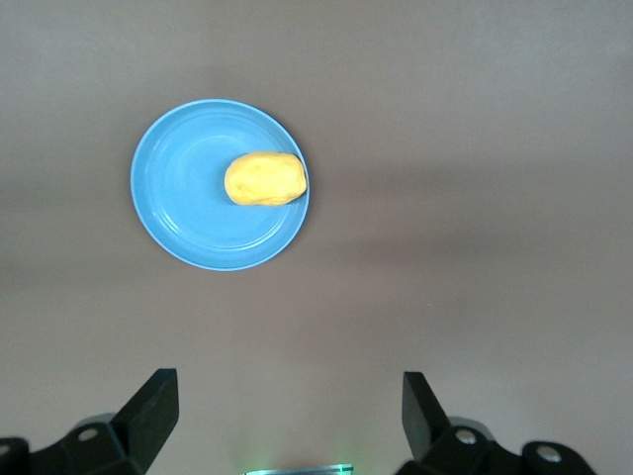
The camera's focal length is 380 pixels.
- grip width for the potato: 6 cm
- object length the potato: 9 cm
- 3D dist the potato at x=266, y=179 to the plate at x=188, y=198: 11 cm
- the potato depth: 41 cm
